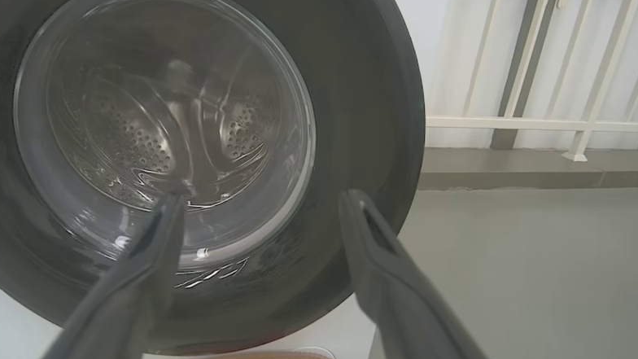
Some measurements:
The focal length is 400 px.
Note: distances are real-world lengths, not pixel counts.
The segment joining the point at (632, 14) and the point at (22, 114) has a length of 1.8 m.
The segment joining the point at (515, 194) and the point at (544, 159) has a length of 0.3 m.
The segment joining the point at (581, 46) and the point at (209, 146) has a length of 1.6 m.
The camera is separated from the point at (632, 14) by 1.4 m.
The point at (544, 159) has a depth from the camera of 1.7 m.
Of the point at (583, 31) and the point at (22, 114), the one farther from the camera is the point at (583, 31).
